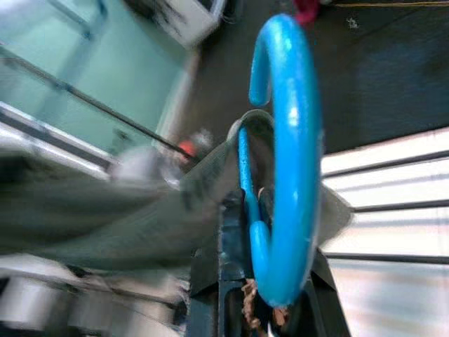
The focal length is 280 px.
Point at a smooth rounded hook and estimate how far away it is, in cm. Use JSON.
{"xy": [284, 154], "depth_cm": 4.7}
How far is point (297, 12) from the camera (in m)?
1.289
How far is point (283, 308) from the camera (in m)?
0.064
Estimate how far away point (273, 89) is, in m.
0.051
